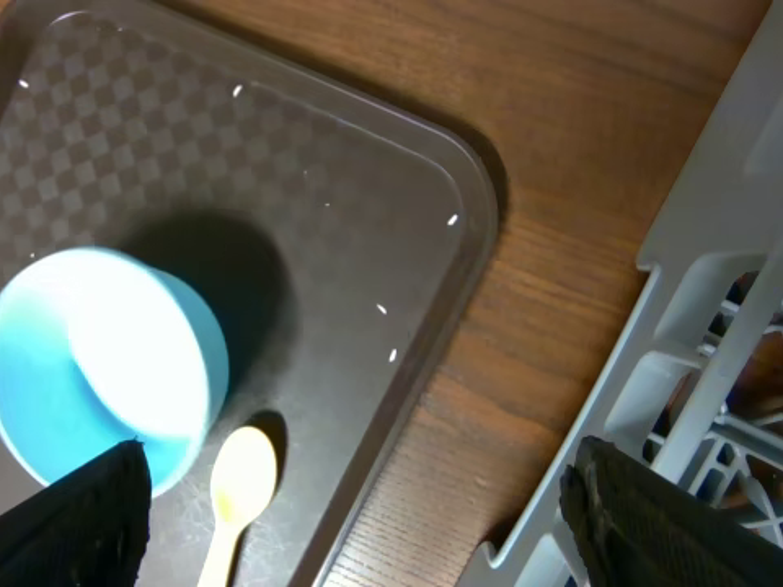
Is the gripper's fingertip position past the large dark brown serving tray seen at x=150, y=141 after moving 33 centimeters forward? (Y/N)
Y
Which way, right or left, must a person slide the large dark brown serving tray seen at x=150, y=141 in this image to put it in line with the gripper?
right
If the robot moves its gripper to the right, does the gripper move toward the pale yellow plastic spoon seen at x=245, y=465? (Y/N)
N
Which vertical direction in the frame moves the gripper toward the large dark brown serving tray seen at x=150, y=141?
up
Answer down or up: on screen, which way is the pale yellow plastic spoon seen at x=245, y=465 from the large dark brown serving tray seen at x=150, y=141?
down
